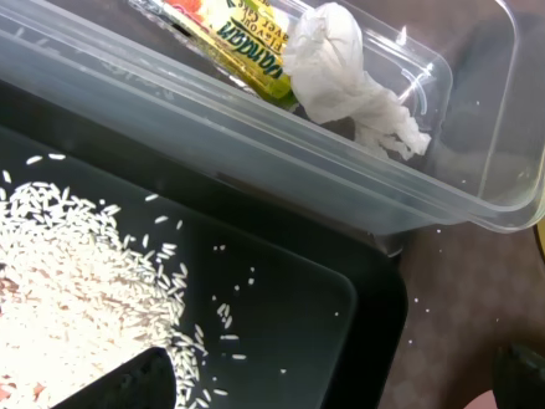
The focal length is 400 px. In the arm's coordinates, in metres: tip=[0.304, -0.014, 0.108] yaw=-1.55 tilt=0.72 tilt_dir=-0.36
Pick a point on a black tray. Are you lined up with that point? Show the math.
Black tray: pixel (291, 310)
Going straight down, the gripper lands at: (257, 335)
Offset right in the image ≈ 0.016 m
Offset up in the image ≈ 0.013 m
Image right, in the arm's axes = (cos(yaw), sin(yaw)) = (cos(-1.55), sin(-1.55)) = (0.021, -1.000)
Image up, in the arm's axes = (-sin(yaw), cos(yaw)) = (1.000, 0.021)
Move = offset right × image right + offset up × image up = 0.016 × (0.021, -1.000) + 0.013 × (1.000, 0.021) = (0.013, -0.016) m
Goal = tip + move = (0.304, -0.014) + (0.013, -0.016) = (0.317, -0.030) m
Length of the move = √(0.013² + (-0.016)²) = 0.021 m
Lined up (within 0.02 m)? 0.021 ≥ 0.02, so no
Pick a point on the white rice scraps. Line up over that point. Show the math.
White rice scraps: pixel (31, 286)
Going straight down, the gripper lands at: (257, 335)
Offset right in the image ≈ -0.100 m
Offset up in the image ≈ 0.021 m
Image right, in the arm's axes = (cos(yaw), sin(yaw)) = (cos(-1.55), sin(-1.55)) = (0.021, -1.000)
Image up, in the arm's axes = (-sin(yaw), cos(yaw)) = (1.000, 0.021)
Move = offset right × image right + offset up × image up = -0.100 × (0.021, -1.000) + 0.021 × (1.000, 0.021) = (0.019, 0.100) m
Goal = tip + move = (0.304, -0.014) + (0.019, 0.100) = (0.323, 0.086) m
Length of the move = √(0.019² + 0.100²) = 0.102 m
Already lined up (within 0.02 m)? 0.102 ≥ 0.02, so no
